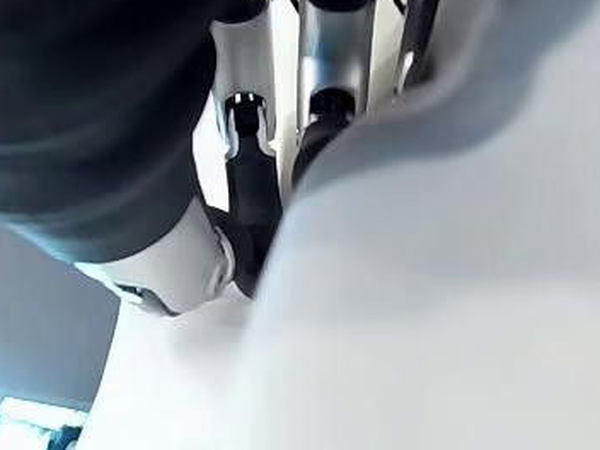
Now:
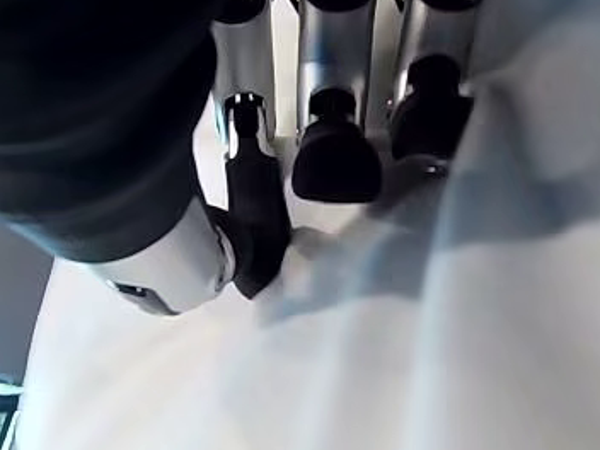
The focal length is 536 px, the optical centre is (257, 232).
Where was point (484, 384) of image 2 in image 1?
out of view
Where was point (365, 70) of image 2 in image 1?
on the gripper
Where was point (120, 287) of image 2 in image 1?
on the gripper
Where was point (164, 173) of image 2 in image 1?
on the gripper
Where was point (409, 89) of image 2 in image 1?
on the gripper
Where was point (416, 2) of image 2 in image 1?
on the gripper
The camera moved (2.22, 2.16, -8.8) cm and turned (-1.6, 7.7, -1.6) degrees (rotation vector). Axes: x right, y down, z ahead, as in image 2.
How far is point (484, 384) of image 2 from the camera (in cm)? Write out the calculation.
Match in image 1: out of view, so can't triangulate
Estimated depth ≈ 8.0 cm
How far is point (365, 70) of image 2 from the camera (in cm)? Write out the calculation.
Match in image 1: it moves with the camera, so can't triangulate
Estimated depth ≈ 11.5 cm
